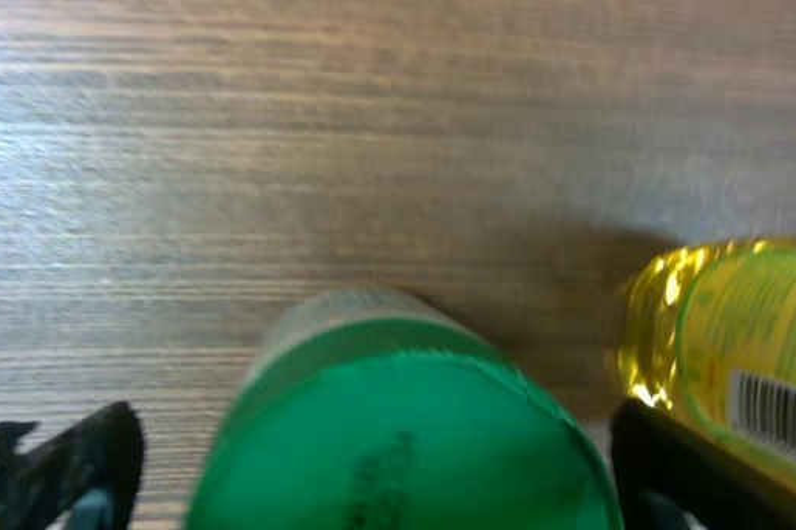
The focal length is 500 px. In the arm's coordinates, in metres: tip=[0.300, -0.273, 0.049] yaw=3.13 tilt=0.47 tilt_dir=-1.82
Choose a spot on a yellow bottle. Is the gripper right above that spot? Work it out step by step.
Yellow bottle: pixel (744, 359)
Spot straight below the gripper: (374, 430)
Error right in the image ≈ 0.085 m
Error up in the image ≈ 0.010 m
Image right, in the arm's axes = (cos(yaw), sin(yaw)) = (cos(3.13), sin(3.13)) = (-1.000, 0.012)
Image up, in the arm's axes = (-sin(yaw), cos(yaw)) = (-0.012, -1.000)
Move = error right × image right + error up × image up = 0.085 × (-1.000, 0.012) + 0.010 × (-0.012, -1.000) = (-0.085, -0.009) m
Goal = tip + move = (0.300, -0.273) + (-0.085, -0.009) = (0.215, -0.282) m
Length of the move = √((-0.085)² + (-0.009)²) = 0.085 m
Lined up (within 0.02 m)? 0.085 ≥ 0.02, so no
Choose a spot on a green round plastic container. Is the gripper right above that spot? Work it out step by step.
Green round plastic container: pixel (390, 431)
Spot straight below the gripper: (374, 430)
Error right in the image ≈ -0.001 m
Error up in the image ≈ 0.008 m
Image right, in the arm's axes = (cos(yaw), sin(yaw)) = (cos(3.13), sin(3.13)) = (-1.000, 0.012)
Image up, in the arm's axes = (-sin(yaw), cos(yaw)) = (-0.012, -1.000)
Move = error right × image right + error up × image up = -0.001 × (-1.000, 0.012) + 0.008 × (-0.012, -1.000) = (0.001, -0.008) m
Goal = tip + move = (0.300, -0.273) + (0.001, -0.008) = (0.301, -0.281) m
Length of the move = √(0.001² + (-0.008)²) = 0.008 m
Lined up (within 0.02 m)? 0.008 < 0.02, so yes
